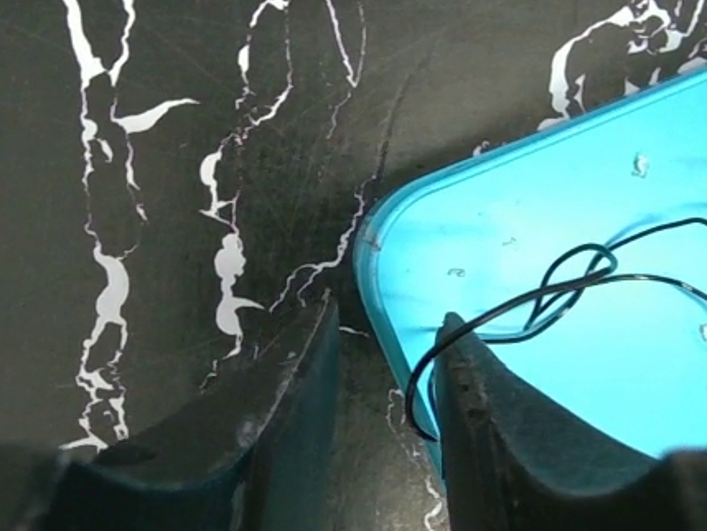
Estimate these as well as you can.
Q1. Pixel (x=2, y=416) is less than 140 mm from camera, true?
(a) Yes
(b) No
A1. (b)

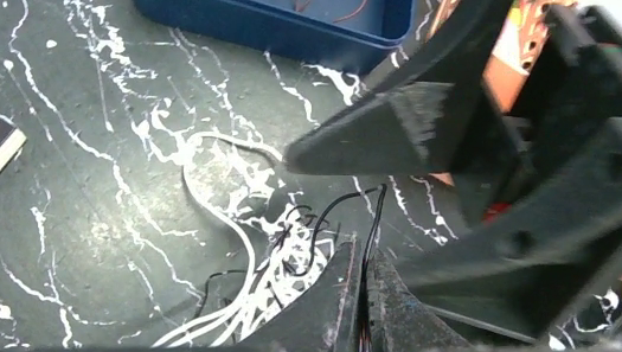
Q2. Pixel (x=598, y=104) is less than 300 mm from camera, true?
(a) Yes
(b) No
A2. (a)

